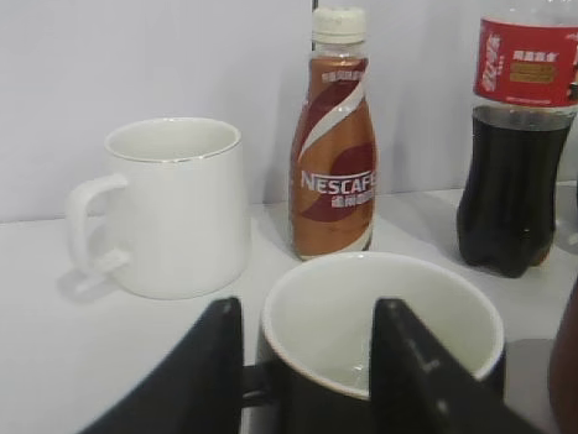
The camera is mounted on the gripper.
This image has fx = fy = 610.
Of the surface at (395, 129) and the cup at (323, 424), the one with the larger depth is the surface at (395, 129).
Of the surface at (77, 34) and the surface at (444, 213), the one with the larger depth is the surface at (444, 213).
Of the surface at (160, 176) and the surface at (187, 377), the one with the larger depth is the surface at (160, 176).
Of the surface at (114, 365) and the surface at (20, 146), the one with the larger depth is the surface at (20, 146).
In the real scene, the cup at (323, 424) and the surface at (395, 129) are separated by 34 centimetres, point to point.
